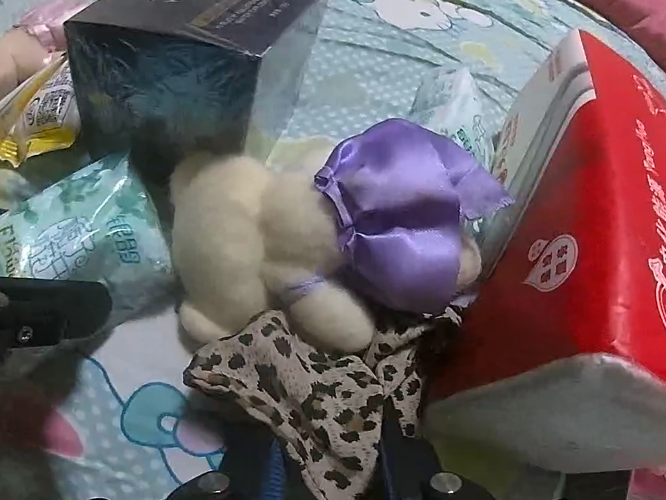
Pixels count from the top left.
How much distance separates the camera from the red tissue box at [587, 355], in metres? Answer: about 0.066 m
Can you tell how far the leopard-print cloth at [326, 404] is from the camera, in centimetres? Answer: about 10.2 cm
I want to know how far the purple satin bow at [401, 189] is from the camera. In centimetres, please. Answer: about 10.3 cm
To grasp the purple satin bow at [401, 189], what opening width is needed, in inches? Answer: about 1.8 in
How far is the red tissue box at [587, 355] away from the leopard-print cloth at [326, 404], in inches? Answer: about 2.6 in
